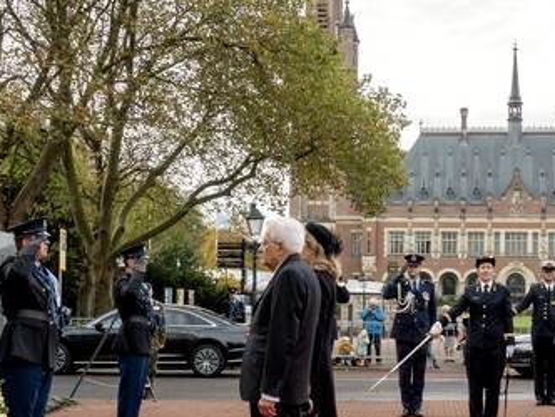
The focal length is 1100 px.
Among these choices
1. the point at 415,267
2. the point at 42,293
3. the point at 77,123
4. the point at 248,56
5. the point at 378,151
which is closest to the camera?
the point at 42,293

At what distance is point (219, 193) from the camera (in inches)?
1258

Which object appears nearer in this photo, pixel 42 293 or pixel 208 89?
pixel 42 293

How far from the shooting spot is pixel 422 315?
1694 cm

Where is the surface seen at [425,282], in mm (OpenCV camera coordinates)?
(2311, 1148, 17111)

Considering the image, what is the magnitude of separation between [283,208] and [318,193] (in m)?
1.13

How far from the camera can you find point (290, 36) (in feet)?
84.6

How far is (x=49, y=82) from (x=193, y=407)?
8.04m

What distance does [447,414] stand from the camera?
15809 mm

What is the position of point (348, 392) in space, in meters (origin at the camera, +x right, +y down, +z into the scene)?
(1.33, 3.43, 20.53)

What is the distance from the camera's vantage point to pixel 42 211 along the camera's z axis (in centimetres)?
3790

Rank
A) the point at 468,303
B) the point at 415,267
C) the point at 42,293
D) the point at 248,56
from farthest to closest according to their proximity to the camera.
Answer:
1. the point at 248,56
2. the point at 415,267
3. the point at 468,303
4. the point at 42,293

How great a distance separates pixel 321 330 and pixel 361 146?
74.0 feet

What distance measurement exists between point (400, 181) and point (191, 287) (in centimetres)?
1793

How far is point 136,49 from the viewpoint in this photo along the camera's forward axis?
79.2ft

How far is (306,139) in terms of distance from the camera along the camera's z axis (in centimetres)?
2853

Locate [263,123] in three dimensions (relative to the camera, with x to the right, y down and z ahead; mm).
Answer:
(-341, -2114, 27485)

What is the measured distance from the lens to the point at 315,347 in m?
7.29

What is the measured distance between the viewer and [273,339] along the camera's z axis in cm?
660

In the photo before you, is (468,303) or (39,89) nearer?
(468,303)

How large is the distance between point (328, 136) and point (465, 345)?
622 inches

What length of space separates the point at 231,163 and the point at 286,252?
2498 centimetres

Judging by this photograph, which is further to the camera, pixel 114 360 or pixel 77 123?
pixel 114 360
